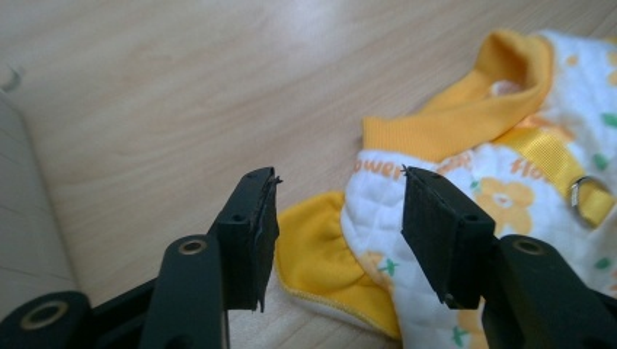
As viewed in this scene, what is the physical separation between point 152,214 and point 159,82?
0.090 meters

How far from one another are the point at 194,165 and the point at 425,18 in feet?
0.592

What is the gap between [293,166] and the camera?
6.59 inches

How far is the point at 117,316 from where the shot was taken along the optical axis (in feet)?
0.201

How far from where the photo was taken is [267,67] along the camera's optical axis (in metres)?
0.201

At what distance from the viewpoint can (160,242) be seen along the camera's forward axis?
0.152 m

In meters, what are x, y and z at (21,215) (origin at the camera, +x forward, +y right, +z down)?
(0.131, -0.120, 0.017)

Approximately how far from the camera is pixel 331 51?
0.204 meters

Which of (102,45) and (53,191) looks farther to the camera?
(102,45)

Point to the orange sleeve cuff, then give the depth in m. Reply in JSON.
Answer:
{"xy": [320, 246], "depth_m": 0.140}

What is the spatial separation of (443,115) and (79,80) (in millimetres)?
222

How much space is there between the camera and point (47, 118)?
0.190 m

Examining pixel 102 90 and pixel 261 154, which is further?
pixel 102 90

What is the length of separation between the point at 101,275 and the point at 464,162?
0.581 ft

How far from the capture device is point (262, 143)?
0.175 metres

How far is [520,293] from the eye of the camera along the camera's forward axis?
0.055 meters

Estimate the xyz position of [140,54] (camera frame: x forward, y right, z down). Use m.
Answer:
(0.211, -0.113, -0.081)

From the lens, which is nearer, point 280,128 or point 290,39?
point 280,128
